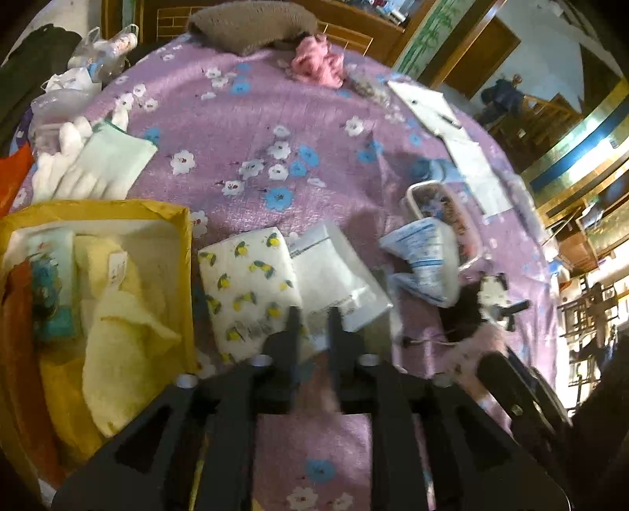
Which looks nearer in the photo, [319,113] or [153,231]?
[153,231]

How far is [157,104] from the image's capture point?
0.624 feet

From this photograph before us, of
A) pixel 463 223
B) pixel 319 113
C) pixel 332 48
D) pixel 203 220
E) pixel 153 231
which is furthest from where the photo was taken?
pixel 332 48

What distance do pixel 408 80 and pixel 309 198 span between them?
1.518 feet

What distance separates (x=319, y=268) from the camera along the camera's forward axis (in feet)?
0.51

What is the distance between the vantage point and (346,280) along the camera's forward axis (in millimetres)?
154

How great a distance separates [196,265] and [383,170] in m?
0.20

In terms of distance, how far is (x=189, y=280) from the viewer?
11.1 centimetres

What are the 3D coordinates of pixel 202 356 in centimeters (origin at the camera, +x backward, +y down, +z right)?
(-13.3, 6.3, -6.9)

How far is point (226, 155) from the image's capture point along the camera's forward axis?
19.2 centimetres

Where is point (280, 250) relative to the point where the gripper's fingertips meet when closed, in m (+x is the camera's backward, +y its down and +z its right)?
(-0.003, -0.038, -0.017)

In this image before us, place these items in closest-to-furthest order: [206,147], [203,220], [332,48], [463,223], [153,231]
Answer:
1. [153,231]
2. [203,220]
3. [206,147]
4. [463,223]
5. [332,48]

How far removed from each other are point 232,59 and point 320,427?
44.0cm

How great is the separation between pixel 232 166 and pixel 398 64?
1151 millimetres

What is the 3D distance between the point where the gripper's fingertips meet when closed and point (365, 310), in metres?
0.04

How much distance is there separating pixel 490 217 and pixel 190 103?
17.42 inches

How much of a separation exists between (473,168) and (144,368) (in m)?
0.50

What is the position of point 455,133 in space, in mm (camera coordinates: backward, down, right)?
(-381, -249, 289)

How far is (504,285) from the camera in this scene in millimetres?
174

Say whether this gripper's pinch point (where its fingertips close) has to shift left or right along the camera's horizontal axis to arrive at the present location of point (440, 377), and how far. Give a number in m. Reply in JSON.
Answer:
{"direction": "right", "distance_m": 0.047}

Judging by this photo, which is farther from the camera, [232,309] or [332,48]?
[332,48]

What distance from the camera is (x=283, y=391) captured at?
73 millimetres

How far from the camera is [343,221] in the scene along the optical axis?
0.653 ft

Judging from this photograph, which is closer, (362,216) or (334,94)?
(362,216)

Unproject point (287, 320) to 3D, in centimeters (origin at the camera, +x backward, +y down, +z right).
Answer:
(-11.1, 3.0, -1.1)

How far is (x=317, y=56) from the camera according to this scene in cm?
27.2

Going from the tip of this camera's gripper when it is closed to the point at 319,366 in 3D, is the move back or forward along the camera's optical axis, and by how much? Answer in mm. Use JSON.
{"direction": "forward", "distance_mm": 22}
